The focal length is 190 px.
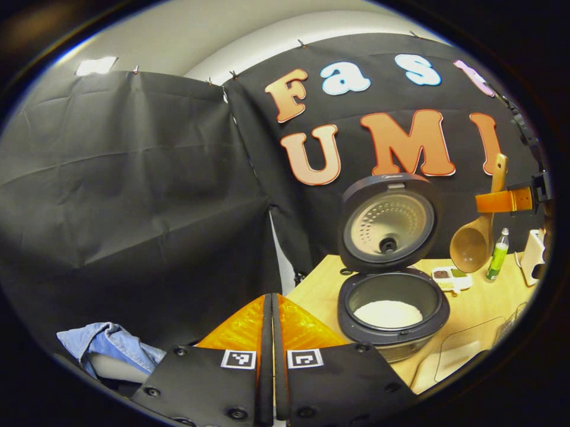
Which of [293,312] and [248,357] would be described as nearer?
[248,357]

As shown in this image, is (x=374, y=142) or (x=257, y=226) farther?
(x=257, y=226)

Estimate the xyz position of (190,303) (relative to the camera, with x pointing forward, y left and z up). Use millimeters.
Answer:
(693, 417, -471)

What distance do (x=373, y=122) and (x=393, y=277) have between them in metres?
0.66

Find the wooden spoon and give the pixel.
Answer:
(473, 243)

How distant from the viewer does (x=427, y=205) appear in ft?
0.97

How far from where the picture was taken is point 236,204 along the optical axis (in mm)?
972

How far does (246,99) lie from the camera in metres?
1.05

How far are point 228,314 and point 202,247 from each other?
19.55 inches

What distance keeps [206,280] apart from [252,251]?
366 millimetres

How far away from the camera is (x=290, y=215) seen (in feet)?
3.91

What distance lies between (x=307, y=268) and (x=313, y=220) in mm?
438

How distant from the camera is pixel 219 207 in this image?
87.5 centimetres

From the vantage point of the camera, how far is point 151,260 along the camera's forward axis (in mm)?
556

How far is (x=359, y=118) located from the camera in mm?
679

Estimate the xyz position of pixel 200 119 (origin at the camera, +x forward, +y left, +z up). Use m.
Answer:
(0.866, 0.460, 0.606)

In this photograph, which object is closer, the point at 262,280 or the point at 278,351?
the point at 278,351

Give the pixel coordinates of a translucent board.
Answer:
[458,353]

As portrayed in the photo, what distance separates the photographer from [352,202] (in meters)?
0.34

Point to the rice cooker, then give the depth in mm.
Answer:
(390,308), 391 mm
